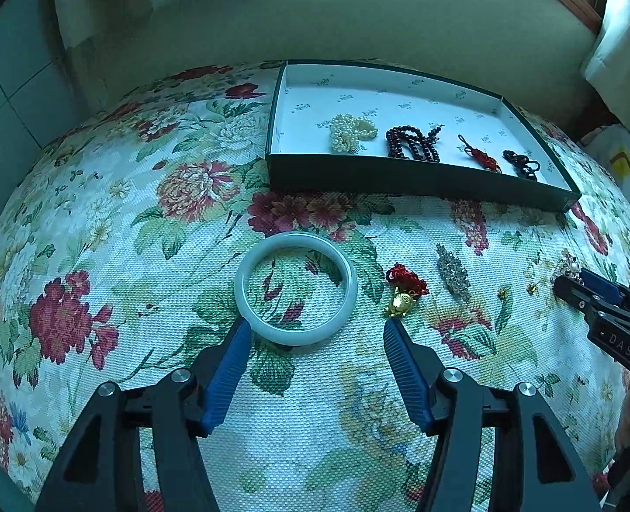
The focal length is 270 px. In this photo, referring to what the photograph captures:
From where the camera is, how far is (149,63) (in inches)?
15.26

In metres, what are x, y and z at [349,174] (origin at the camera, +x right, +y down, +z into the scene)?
(0.024, -0.056, 0.178)

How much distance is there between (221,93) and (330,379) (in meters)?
0.384

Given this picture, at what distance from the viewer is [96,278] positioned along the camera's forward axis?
0.150 m

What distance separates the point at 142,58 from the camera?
37.4cm

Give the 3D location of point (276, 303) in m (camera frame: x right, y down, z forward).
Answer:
(-0.022, 0.027, 0.150)

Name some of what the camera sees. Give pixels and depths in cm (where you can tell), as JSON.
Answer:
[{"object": "red-knot gold charm", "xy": [403, 290], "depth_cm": 15.2}, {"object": "pale jade bangle", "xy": [295, 288]}, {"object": "crystal hair clip", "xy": [452, 272], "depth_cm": 15.7}, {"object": "black bead bracelet", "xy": [521, 164]}, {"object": "dark green box", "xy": [410, 178], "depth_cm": 18.2}, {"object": "red knot tassel", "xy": [482, 155], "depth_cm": 22.3}]

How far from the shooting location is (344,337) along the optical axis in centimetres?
14.2

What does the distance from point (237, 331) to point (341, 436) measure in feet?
0.250

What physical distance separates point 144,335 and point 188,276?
0.047 meters

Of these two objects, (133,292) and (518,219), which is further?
(518,219)

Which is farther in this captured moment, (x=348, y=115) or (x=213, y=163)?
(x=348, y=115)

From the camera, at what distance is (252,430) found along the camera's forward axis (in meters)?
0.114

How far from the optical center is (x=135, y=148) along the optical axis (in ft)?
0.747

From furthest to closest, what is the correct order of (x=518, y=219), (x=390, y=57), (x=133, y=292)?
(x=390, y=57)
(x=518, y=219)
(x=133, y=292)

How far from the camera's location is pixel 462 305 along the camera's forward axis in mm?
153

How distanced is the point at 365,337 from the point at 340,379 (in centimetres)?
2.7

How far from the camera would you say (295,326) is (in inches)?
5.68
